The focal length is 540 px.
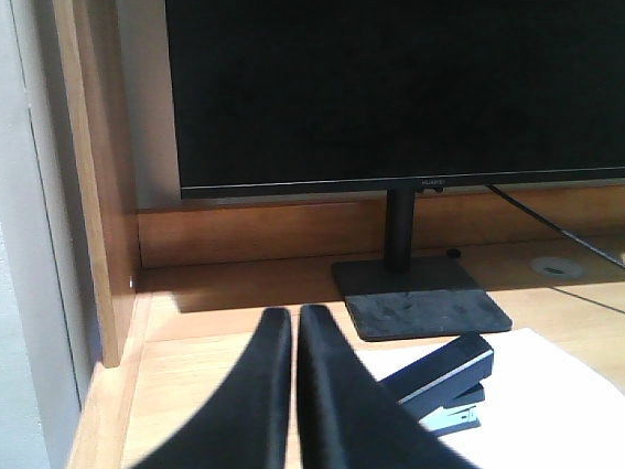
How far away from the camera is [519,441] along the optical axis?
43.9 cm

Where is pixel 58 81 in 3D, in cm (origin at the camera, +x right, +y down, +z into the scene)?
(-26.4, -16.0, 55.5)

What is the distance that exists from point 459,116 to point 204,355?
355 mm

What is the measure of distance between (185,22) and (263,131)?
0.124m

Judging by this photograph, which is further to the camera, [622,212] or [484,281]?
[622,212]

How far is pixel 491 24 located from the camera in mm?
539

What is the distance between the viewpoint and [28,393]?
1.762 ft

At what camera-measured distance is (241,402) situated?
8.0cm

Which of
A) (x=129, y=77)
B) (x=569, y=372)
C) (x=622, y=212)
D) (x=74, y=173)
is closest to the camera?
(x=569, y=372)

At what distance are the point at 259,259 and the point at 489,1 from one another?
428 millimetres

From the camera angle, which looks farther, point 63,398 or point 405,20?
point 63,398

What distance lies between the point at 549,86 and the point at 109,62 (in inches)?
18.07

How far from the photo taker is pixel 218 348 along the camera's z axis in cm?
55.4

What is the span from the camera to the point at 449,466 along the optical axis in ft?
0.214

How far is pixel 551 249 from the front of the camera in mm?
756

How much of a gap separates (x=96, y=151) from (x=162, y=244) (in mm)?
271

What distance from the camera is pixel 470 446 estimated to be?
435mm

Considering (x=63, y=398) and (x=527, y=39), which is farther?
(x=63, y=398)

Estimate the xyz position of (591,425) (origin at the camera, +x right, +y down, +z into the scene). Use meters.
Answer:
(0.221, 0.151, 0.453)

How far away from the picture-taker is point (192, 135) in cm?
52.6

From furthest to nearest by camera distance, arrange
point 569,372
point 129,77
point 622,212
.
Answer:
point 622,212, point 129,77, point 569,372

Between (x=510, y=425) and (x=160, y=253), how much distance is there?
474 millimetres

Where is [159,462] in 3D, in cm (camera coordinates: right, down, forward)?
(-1.8, 2.6, 6.5)
